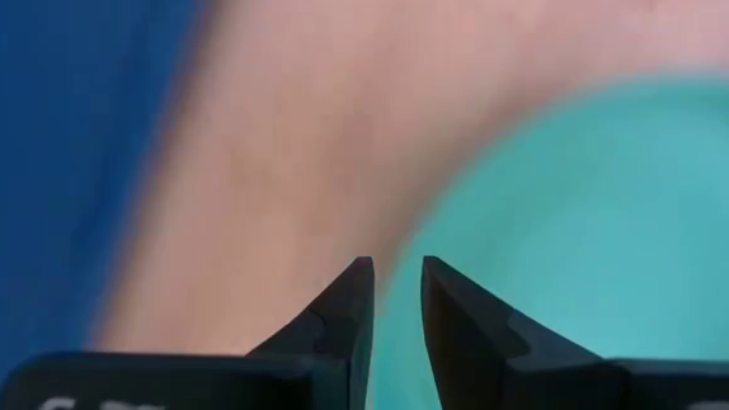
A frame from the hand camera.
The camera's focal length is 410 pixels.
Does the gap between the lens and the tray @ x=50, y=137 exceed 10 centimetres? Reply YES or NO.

YES

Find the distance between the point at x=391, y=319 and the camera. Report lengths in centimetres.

Depth: 20.4 centimetres.

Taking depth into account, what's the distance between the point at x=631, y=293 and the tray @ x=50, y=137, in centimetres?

Straight line: 28.5 centimetres.

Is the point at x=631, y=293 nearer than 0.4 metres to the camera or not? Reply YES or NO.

YES

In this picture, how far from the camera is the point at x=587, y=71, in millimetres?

It's roughly 193 millimetres from the lens.

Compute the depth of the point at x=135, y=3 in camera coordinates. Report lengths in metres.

The point at x=135, y=3 sits about 0.156 metres away.

